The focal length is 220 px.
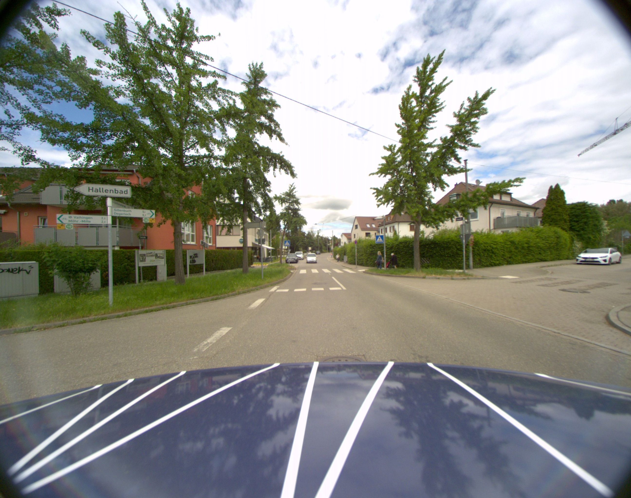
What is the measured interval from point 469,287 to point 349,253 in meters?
21.9

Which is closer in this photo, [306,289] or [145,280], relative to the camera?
[306,289]

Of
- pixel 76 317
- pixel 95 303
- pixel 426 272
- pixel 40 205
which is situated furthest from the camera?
pixel 40 205

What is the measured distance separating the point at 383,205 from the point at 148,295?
12.4 m

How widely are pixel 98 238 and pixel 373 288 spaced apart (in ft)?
56.0

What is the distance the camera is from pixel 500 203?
27.9 metres

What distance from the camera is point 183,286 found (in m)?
8.72

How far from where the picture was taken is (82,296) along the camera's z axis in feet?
24.7

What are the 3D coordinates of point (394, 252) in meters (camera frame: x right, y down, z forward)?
(6.80, 0.10, 19.31)

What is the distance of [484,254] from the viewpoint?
17506 mm

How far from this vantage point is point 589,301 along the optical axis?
740cm

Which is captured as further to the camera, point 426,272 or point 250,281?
point 426,272

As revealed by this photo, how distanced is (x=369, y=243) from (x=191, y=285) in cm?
1747

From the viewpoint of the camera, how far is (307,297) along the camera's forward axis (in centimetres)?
854

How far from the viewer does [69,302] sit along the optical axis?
6715mm

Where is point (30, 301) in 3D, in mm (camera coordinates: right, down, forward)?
(-9512, 1659, 7357)

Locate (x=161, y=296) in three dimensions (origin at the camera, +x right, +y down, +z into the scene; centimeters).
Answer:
(-533, 154, 760)

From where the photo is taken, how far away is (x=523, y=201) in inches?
1303

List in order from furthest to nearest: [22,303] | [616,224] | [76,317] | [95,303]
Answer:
1. [616,224]
2. [22,303]
3. [95,303]
4. [76,317]

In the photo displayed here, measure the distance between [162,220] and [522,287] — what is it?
15178 mm

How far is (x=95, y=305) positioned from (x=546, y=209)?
3818 cm

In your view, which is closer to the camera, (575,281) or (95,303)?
(95,303)

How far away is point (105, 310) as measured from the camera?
5.98 meters
